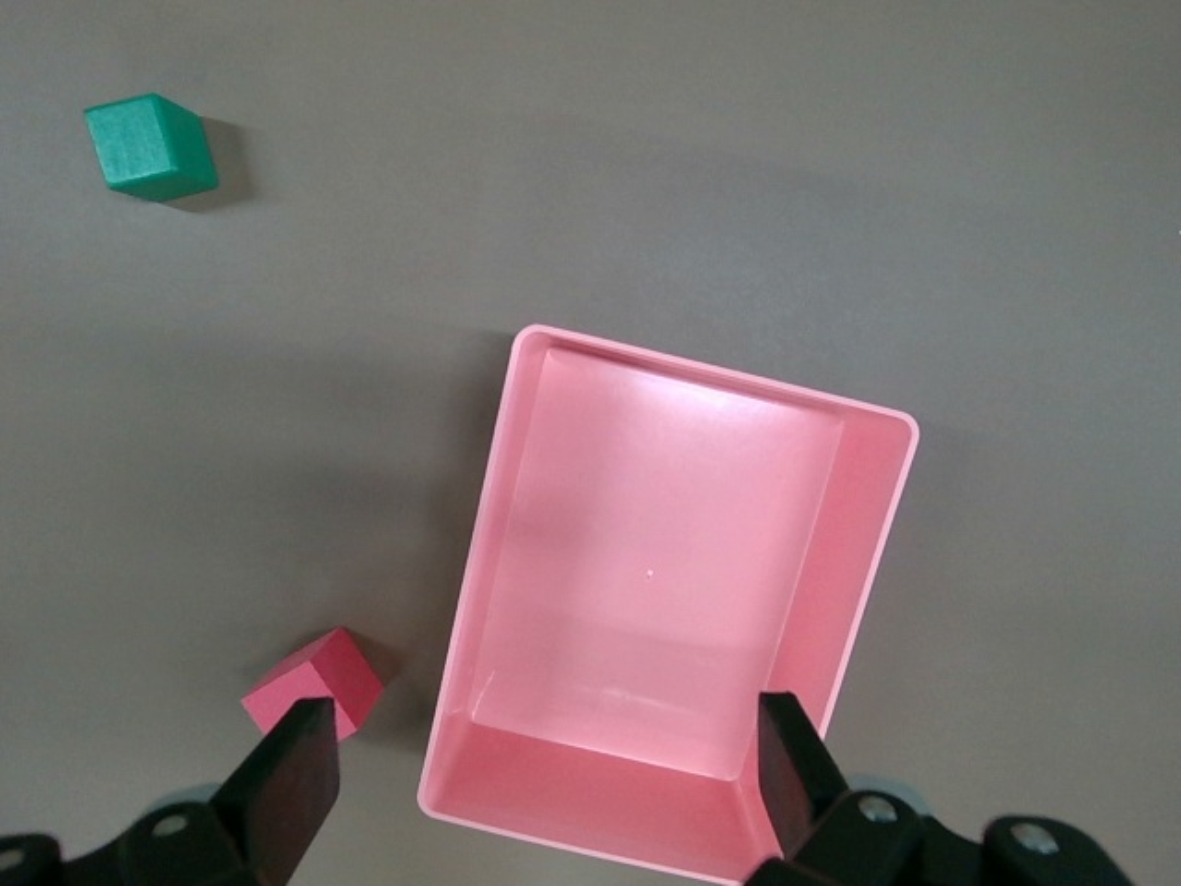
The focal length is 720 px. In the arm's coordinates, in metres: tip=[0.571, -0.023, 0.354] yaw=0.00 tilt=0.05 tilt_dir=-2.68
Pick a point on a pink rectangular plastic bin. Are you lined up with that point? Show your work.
Pink rectangular plastic bin: pixel (683, 525)
Going straight down, the gripper lands at: (596, 461)
Offset right in the image ≈ 0.063 m
Offset up in the image ≈ -0.048 m
Image right, in the arm's axes = (cos(yaw), sin(yaw)) = (cos(0.00), sin(0.00)) = (1.000, 0.000)
Image up, in the arm's axes = (-sin(yaw), cos(yaw)) = (0.000, 1.000)
Move = offset right × image right + offset up × image up = 0.063 × (1.000, 0.000) + (-0.048) × (0.000, 1.000) = (0.063, -0.048) m
Goal = tip + move = (0.571, -0.023) + (0.063, -0.048) = (0.634, -0.071) m
Length of the move = √(0.063² + (-0.048)²) = 0.079 m
Lined up (within 0.02 m)? 0.079 ≥ 0.02, so no
